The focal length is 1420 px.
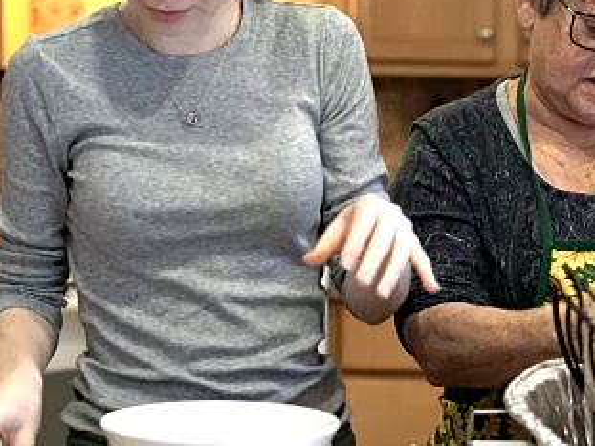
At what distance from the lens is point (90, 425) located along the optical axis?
124 cm

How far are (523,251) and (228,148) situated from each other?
0.97 ft

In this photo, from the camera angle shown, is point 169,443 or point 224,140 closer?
point 169,443

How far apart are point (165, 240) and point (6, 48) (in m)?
2.33

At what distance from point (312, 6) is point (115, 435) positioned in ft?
1.81

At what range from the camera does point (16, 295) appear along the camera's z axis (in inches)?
49.3

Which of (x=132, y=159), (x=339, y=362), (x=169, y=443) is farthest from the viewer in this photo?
(x=339, y=362)

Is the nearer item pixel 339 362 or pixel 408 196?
pixel 408 196

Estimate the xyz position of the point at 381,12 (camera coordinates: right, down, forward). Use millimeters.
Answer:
(196, -492, 3305)

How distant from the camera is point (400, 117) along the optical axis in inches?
142

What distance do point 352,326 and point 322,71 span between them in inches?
70.6

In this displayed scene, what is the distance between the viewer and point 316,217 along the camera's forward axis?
124cm

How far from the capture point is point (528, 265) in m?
1.31

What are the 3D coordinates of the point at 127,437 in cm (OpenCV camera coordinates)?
(-10, 13, 87)

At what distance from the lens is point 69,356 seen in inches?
117

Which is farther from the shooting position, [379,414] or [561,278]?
[379,414]

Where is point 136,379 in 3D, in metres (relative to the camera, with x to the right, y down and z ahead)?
(-0.14, 0.13, 1.23)

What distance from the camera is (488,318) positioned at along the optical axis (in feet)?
3.96

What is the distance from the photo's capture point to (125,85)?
125cm

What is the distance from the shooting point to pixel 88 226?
4.05 ft

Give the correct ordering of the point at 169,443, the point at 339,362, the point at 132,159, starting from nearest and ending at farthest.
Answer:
the point at 169,443 < the point at 132,159 < the point at 339,362

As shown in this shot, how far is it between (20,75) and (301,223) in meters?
0.27
